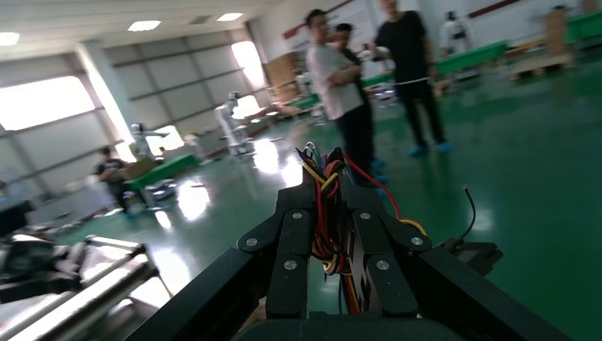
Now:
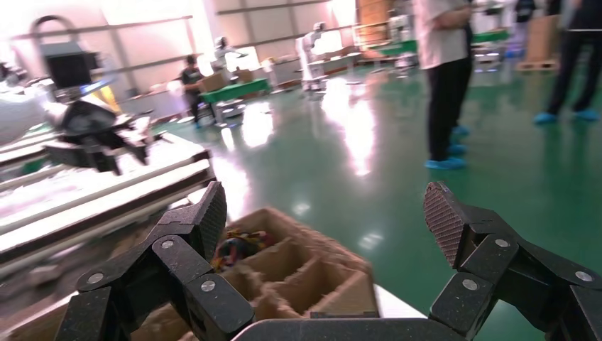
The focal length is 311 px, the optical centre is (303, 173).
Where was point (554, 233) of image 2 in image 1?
[471, 233]
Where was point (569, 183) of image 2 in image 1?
[471, 187]
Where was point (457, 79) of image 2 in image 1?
[360, 122]
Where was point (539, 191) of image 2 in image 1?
[451, 200]
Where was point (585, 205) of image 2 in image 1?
[486, 203]
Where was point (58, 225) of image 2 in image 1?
out of view
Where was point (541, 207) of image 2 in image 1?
[456, 214]
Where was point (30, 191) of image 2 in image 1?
out of view
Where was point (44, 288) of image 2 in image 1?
out of view
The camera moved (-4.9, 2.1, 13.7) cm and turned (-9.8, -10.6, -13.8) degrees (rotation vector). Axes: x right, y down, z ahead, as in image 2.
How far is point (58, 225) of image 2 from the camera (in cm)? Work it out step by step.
In image 1: out of view, so can't triangulate
Estimated depth ≈ 102.3 cm
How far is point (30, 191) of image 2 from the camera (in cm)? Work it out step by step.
In image 1: out of view, so can't triangulate
Estimated depth ≈ 133.0 cm
